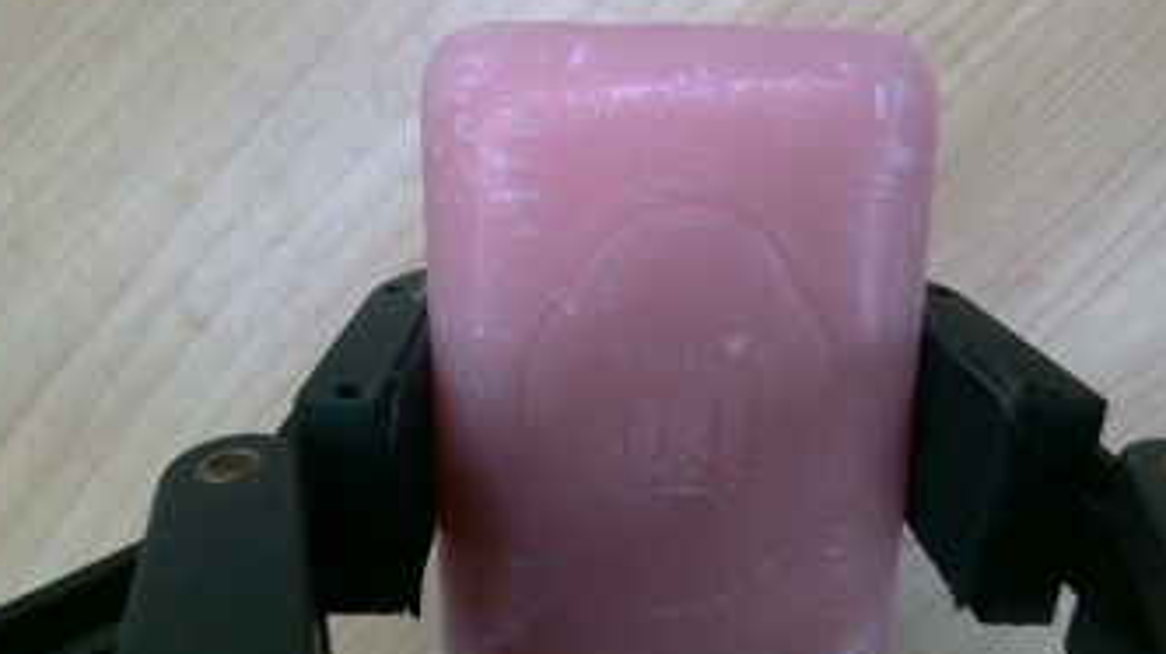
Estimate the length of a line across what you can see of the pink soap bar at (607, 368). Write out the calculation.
Real span ~ 4.8 cm
Edges: (435, 368), (912, 368)
Apparent span = 912 - 435 = 477 px
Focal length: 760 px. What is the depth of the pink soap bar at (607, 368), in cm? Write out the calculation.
Depth = focal length * real span / apparent span = 760 * 4.8 / 477 = 7.6 cm
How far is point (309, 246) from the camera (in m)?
0.135
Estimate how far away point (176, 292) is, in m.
0.137
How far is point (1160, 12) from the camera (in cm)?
12.4
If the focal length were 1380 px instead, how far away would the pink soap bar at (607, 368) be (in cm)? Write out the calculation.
Depth = focal length * real span / apparent span = 1380 * 4.8 / 477 = 13.9 cm
